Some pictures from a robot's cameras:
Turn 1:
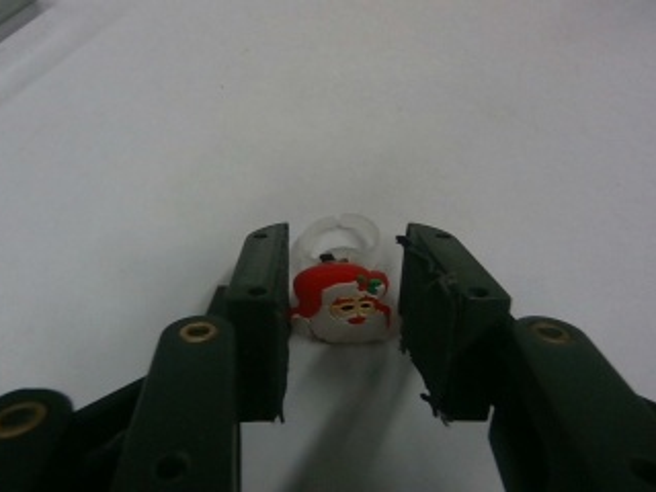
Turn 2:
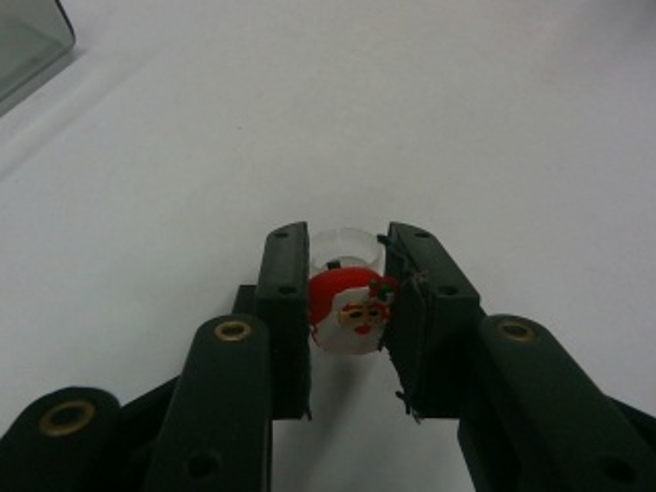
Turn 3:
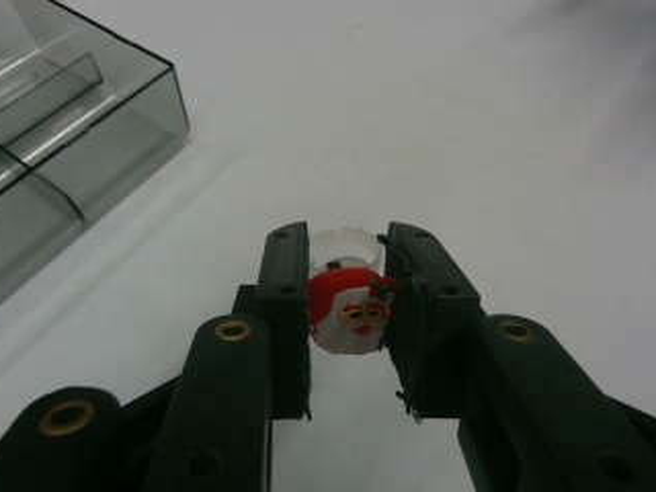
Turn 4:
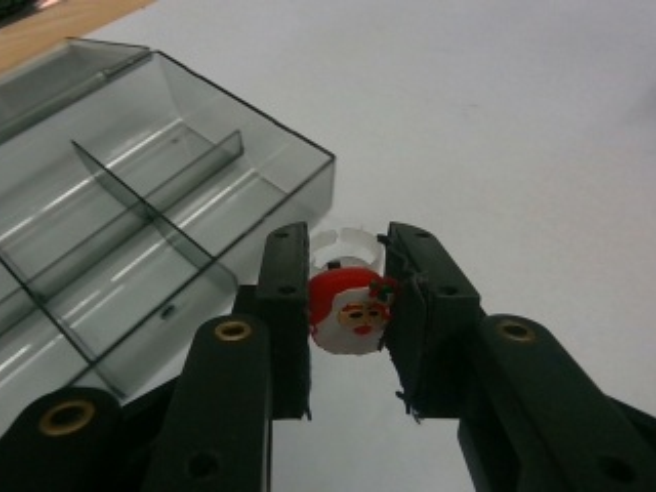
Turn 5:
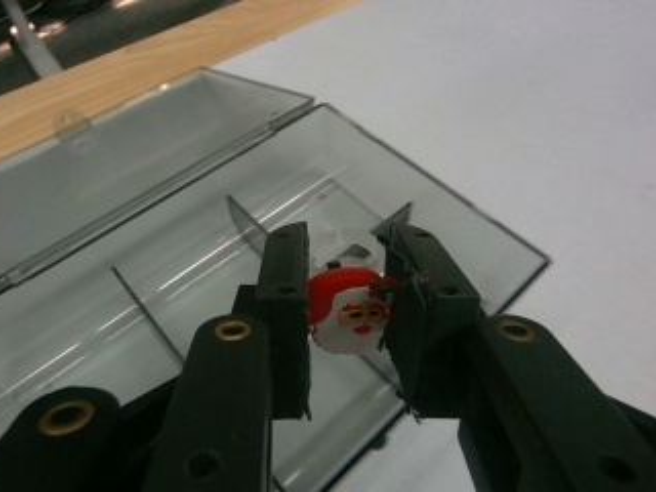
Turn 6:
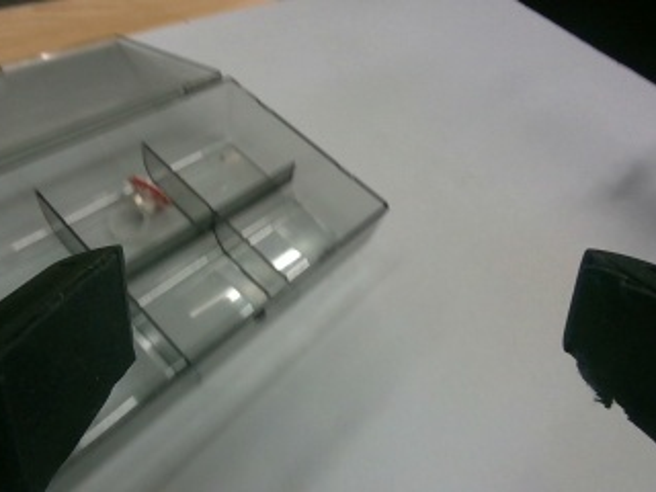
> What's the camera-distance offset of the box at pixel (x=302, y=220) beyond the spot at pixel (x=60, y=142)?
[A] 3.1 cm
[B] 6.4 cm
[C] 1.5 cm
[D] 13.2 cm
B
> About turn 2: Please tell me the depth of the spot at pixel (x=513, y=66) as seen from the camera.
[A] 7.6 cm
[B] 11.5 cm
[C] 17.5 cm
C
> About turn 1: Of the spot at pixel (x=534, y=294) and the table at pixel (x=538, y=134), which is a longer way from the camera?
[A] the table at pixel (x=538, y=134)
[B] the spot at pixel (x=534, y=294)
A
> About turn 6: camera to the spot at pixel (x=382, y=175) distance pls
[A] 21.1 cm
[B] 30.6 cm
B
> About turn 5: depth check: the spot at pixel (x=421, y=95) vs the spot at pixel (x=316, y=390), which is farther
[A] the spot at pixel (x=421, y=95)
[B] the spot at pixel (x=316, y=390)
A
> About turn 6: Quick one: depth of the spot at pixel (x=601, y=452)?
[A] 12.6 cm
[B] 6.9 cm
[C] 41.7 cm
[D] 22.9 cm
D
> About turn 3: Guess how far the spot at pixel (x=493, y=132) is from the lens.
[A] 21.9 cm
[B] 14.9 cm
A
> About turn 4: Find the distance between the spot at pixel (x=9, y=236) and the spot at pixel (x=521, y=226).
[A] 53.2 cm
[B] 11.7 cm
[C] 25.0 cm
C
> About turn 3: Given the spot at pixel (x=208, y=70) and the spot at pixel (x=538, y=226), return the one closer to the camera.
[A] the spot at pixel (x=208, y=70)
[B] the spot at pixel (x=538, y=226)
B
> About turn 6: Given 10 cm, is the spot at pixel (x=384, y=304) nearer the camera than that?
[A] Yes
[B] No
B
